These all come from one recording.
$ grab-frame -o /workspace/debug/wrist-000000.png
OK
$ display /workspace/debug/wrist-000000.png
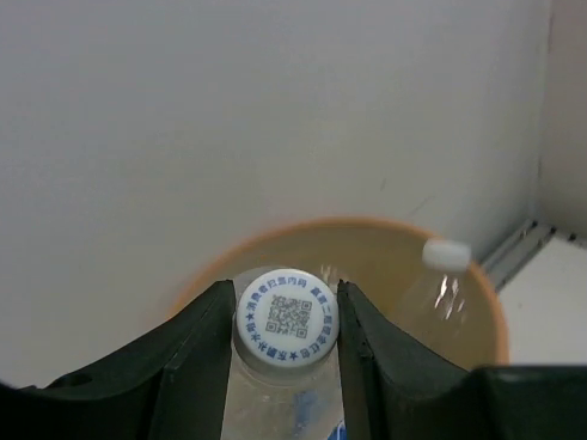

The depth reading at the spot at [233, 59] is 348 millimeters.
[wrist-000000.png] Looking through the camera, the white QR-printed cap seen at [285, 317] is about 128 millimeters away.
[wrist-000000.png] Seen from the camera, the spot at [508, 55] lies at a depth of 581 millimeters.
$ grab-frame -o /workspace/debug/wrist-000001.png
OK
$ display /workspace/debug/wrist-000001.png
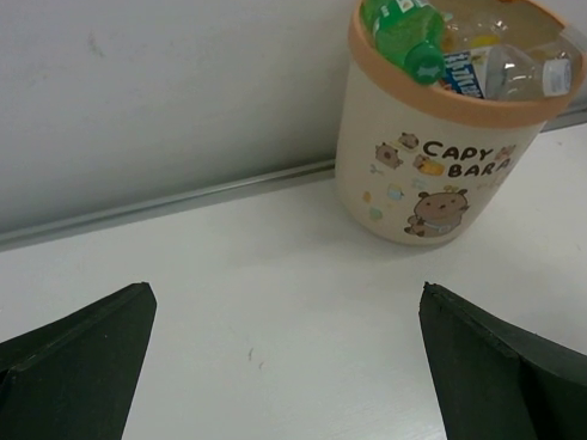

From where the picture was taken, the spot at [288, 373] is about 494 millimeters away.
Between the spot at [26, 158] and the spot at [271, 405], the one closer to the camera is the spot at [271, 405].
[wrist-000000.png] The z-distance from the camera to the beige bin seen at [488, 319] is 296 millimeters.
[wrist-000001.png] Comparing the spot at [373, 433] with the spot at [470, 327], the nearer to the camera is the spot at [470, 327].
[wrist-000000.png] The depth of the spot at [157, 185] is 341 millimeters.
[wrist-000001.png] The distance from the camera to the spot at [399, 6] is 426 millimeters.
